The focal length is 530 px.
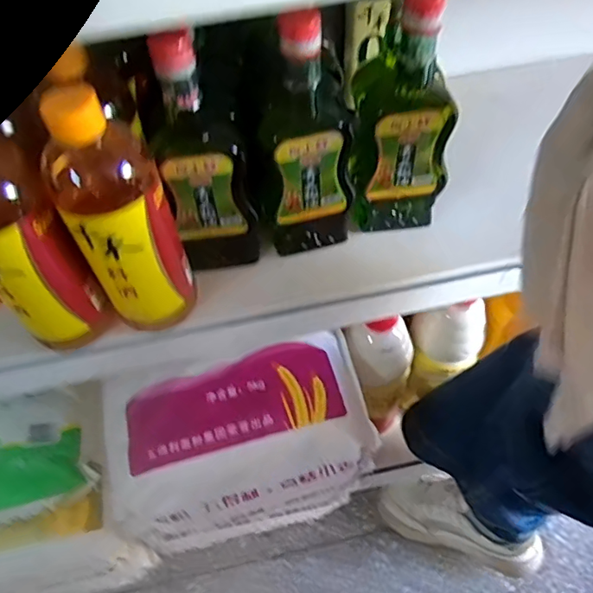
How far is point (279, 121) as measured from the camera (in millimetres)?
440

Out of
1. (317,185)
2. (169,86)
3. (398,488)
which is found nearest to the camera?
(169,86)

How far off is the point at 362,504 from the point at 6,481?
510 mm

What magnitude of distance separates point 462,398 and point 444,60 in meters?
0.549

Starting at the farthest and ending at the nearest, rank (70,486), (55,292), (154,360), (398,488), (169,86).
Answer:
(398,488)
(70,486)
(154,360)
(55,292)
(169,86)

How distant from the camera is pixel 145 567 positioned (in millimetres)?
698

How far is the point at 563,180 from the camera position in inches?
15.31

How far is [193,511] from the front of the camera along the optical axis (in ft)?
1.771

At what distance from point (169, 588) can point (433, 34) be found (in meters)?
0.819

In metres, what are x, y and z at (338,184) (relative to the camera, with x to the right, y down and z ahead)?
(0.036, -0.097, 0.458)

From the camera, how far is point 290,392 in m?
0.542

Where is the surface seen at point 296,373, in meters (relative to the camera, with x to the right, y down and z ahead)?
(0.000, 0.080, 0.554)

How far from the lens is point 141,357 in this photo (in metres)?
0.494

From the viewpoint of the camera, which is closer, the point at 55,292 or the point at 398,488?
the point at 55,292

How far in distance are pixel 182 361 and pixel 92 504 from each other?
0.827 ft

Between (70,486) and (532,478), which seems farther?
(70,486)

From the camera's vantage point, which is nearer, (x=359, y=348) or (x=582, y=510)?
(x=582, y=510)

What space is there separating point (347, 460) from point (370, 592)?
14.23 inches

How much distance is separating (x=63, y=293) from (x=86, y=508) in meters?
0.332

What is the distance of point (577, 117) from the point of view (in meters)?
0.376

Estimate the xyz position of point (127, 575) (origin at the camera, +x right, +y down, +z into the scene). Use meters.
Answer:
(-0.219, 0.361, 0.682)

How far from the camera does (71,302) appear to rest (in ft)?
1.385

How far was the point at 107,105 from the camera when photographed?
15.56 inches
